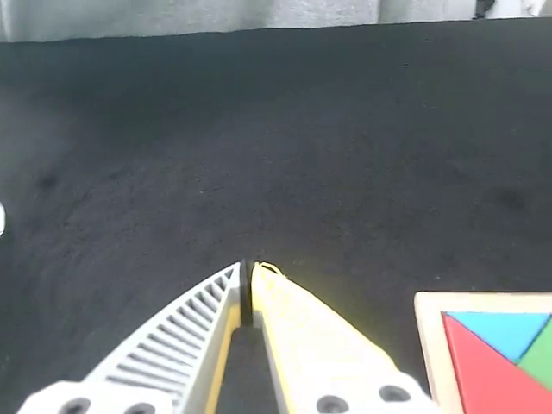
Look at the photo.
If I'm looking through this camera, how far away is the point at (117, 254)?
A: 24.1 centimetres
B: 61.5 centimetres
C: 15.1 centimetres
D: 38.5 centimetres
A: 24.1 centimetres
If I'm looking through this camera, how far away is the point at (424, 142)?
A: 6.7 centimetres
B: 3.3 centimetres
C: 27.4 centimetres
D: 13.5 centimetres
C: 27.4 centimetres
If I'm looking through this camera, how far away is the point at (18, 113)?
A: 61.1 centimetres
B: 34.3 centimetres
B: 34.3 centimetres
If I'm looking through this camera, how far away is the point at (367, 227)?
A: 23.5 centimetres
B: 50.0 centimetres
A: 23.5 centimetres
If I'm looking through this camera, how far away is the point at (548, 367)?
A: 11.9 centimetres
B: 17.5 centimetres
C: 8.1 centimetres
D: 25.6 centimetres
B: 17.5 centimetres
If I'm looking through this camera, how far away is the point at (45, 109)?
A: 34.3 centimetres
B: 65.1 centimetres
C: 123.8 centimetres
A: 34.3 centimetres
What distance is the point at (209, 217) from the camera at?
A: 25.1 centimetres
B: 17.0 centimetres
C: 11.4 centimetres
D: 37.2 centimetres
A: 25.1 centimetres
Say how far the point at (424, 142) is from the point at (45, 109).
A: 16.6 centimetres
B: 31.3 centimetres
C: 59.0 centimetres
B: 31.3 centimetres
